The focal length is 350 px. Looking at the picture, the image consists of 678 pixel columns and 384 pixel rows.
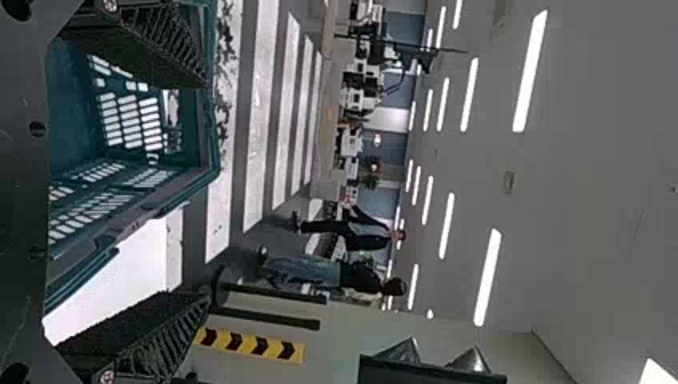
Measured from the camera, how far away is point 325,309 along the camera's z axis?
119.00 inches

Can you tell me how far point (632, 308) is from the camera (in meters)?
1.980

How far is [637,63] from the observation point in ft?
7.323

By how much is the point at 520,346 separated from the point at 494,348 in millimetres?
238

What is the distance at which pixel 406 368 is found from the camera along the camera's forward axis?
5.453 ft

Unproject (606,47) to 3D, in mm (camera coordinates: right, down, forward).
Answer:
(1997, -1070, 2563)

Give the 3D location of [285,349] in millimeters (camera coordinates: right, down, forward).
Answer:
(-376, 1116, 2420)

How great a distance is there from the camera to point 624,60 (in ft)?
7.710

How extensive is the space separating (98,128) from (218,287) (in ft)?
8.444

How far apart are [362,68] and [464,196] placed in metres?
4.852

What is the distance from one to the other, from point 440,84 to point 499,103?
4.639 metres

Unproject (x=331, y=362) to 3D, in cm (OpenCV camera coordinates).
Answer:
(-5.1, 119.6, 239.9)

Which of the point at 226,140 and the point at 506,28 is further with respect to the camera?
the point at 506,28

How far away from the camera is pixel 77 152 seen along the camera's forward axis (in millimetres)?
407

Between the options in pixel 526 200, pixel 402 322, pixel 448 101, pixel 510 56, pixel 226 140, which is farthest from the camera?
pixel 448 101

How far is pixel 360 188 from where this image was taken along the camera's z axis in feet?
41.504

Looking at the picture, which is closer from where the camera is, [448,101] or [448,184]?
[448,184]

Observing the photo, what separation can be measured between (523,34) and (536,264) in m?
2.808

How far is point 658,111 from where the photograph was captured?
200.0cm

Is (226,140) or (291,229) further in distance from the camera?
(291,229)

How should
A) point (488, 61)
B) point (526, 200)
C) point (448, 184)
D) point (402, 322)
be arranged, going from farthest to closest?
1. point (448, 184)
2. point (488, 61)
3. point (526, 200)
4. point (402, 322)

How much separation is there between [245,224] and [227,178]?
28.11 inches

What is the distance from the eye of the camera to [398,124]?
12058 millimetres
